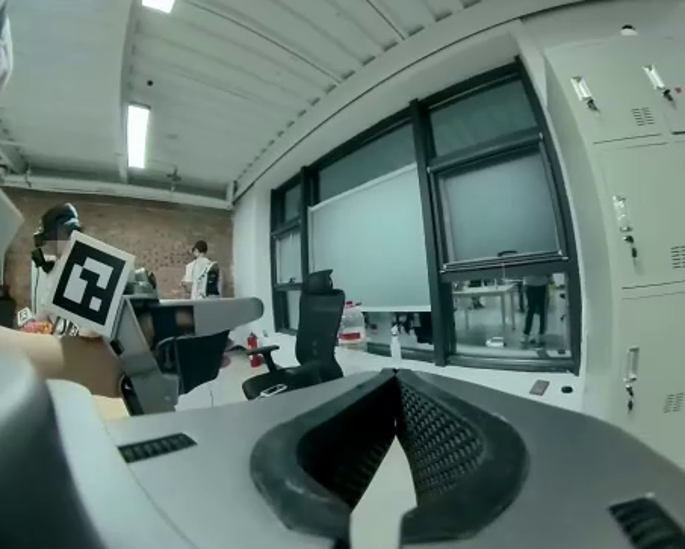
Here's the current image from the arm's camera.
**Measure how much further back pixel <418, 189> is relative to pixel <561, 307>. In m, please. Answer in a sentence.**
Along the optical axis, pixel <418, 189> lies beyond pixel <561, 307> by 0.66 meters.

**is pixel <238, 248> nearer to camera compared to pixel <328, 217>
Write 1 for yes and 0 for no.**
0

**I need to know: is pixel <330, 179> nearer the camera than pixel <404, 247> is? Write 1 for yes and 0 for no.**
0

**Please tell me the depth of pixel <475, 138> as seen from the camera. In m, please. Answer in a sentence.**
The distance between the lens and pixel <475, 138> is 1.35 meters.

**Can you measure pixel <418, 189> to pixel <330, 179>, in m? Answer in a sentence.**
The actual distance between pixel <418, 189> and pixel <330, 179> is close to 1.29 meters.

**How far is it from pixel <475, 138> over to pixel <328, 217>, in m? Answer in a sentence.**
Pixel <475, 138> and pixel <328, 217> are 1.66 meters apart.

